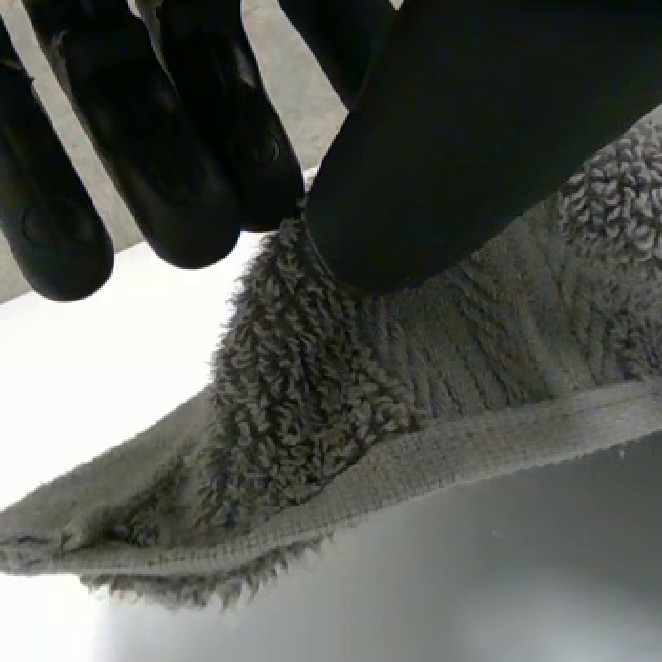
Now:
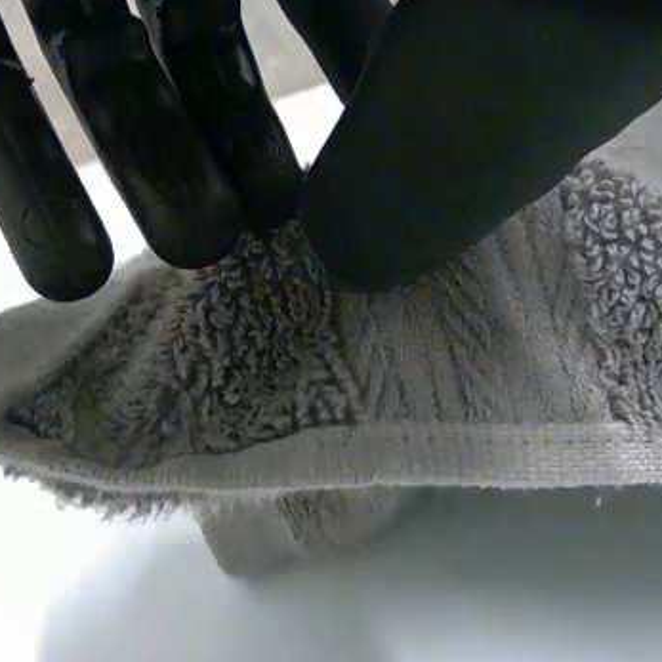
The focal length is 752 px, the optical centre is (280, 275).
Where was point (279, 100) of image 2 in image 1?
hidden
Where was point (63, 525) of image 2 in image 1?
hidden
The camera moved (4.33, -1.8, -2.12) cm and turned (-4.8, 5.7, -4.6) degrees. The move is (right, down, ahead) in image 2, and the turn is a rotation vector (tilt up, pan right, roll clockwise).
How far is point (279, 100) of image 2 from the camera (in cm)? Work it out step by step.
Same point in image 1: hidden, so can't triangulate
Depth ~ 69.1 cm
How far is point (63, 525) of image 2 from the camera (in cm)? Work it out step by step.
Same point in image 1: hidden, so can't triangulate
Depth ~ 24.9 cm
